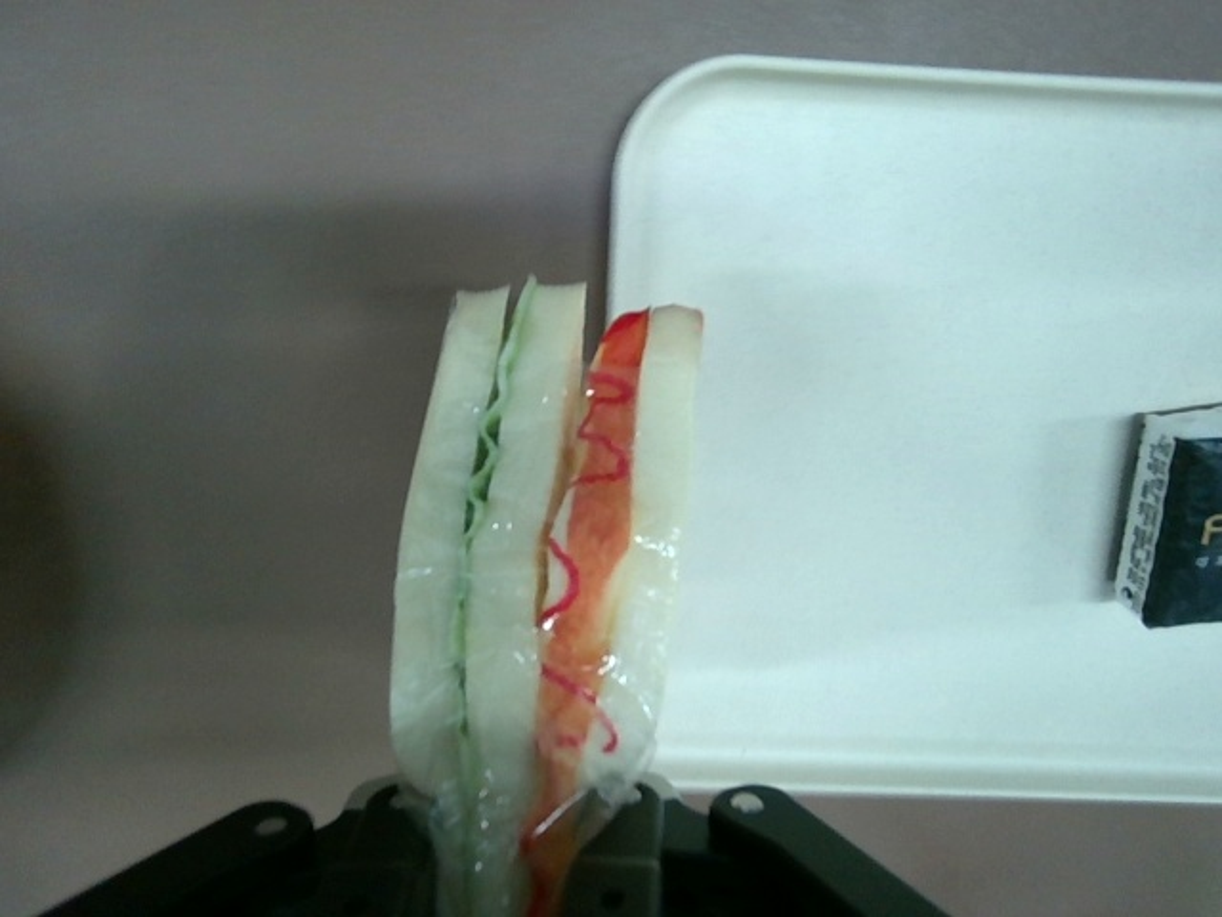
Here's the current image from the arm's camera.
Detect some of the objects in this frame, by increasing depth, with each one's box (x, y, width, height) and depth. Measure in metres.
- white tray: [611, 57, 611, 743]; 0.238 m
- black box: [1117, 407, 105, 220]; 0.246 m

